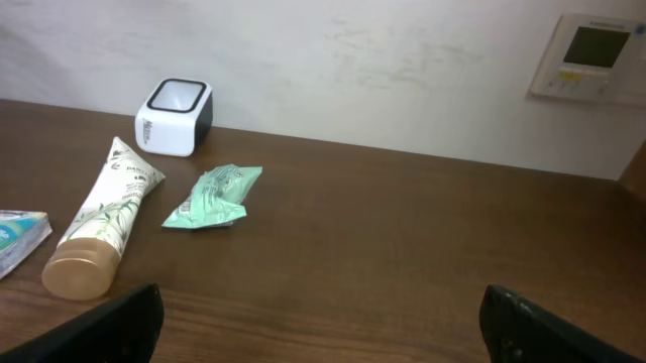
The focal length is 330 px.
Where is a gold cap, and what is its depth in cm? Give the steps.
Location: (79, 270)
Opposite edges: (69, 299), (91, 238)
Size in pixels = √((91 − 69)² + (299 − 238)²) = 65 px
True size ≈ 5.5 cm
Depth = focal length × true size ÷ size in pixels = 330 × 5.5 ÷ 65 = 27.9 cm
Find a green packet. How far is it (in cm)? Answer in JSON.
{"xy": [212, 208], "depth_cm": 35.0}
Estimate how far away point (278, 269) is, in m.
0.33
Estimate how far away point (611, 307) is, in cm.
33.9
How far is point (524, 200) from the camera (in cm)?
51.6
